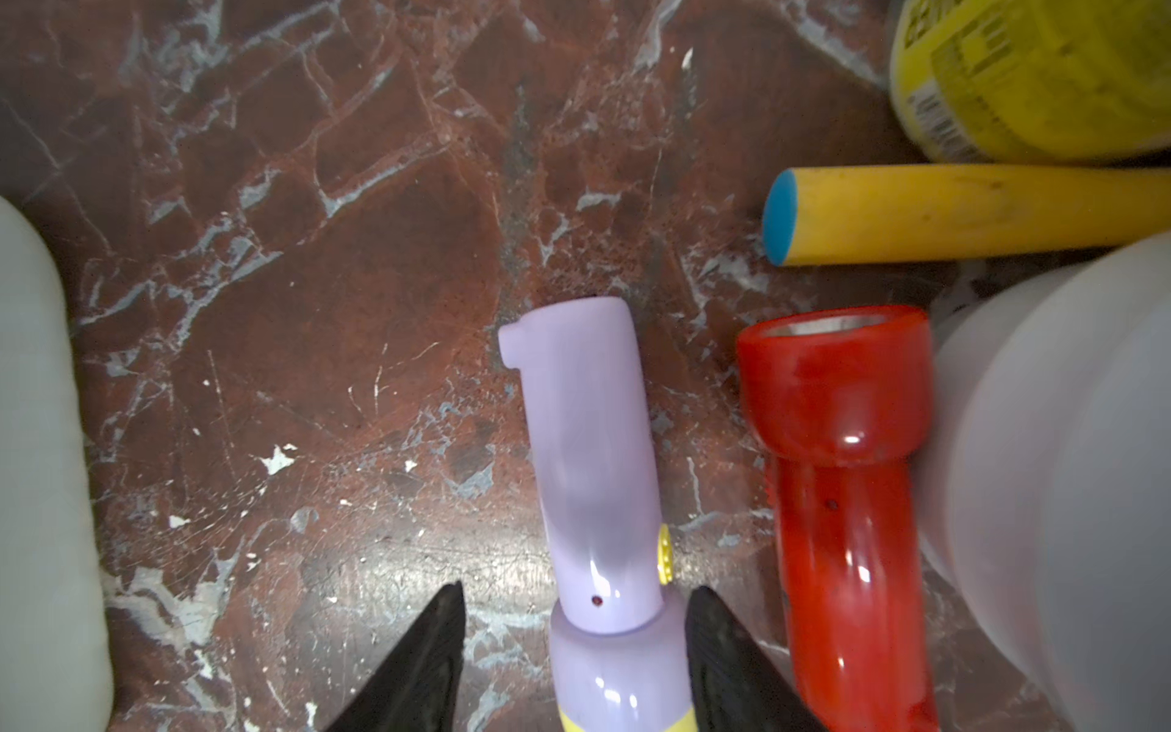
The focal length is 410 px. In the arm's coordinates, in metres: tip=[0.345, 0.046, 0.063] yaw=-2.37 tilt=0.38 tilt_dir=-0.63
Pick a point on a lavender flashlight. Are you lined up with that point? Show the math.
Lavender flashlight: pixel (596, 455)
Where the gripper would land: (579, 552)
Offset right in the picture ≈ 0.005 m
Offset up in the picture ≈ 0.026 m
Picture right, in the arm's axes = (cos(yaw), sin(yaw)) = (cos(-2.37), sin(-2.37)) = (-0.717, -0.697)
Picture up, in the arm's axes = (-sin(yaw), cos(yaw)) = (0.697, -0.717)
Move = offset right × picture right + offset up × picture up = 0.005 × (-0.717, -0.697) + 0.026 × (0.697, -0.717) = (0.015, -0.022) m
Target = tip + move = (0.345, 0.046) + (0.015, -0.022) = (0.360, 0.024) m
Distance to move = √(0.015² + (-0.022)²) = 0.027 m
Lined up (within 0.02 m)? 0.027 ≥ 0.02, so no
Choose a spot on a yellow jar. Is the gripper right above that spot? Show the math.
Yellow jar: pixel (1038, 77)
Where the gripper would land: (579, 552)
Offset right in the picture ≈ 0.105 m
Offset up in the picture ≈ 0.112 m
Picture right, in the arm's axes = (cos(yaw), sin(yaw)) = (cos(-2.37), sin(-2.37)) = (-0.717, -0.697)
Picture up, in the arm's axes = (-sin(yaw), cos(yaw)) = (0.697, -0.717)
Move = offset right × picture right + offset up × picture up = 0.105 × (-0.717, -0.697) + 0.112 × (0.697, -0.717) = (0.003, -0.153) m
Target = tip + move = (0.345, 0.046) + (0.003, -0.153) = (0.348, -0.107) m
Distance to move = √(0.003² + (-0.153)²) = 0.153 m
Lined up (within 0.02 m)? 0.153 ≥ 0.02, so no
